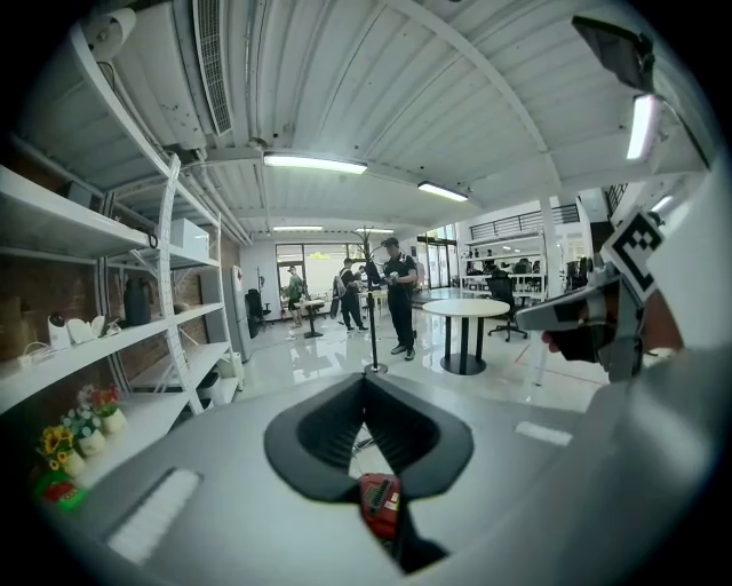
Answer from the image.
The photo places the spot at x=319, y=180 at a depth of 2.5 metres.
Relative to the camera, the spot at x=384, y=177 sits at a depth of 2.2 metres.
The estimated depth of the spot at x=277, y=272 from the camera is 4.6 metres.
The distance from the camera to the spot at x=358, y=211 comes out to 4.0 metres.
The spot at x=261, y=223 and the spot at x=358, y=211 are 2.5 metres apart.
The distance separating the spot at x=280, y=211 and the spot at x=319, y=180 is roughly 1.3 metres.
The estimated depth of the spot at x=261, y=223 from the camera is 3.9 metres.
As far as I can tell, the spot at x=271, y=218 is 3.3 metres from the camera.
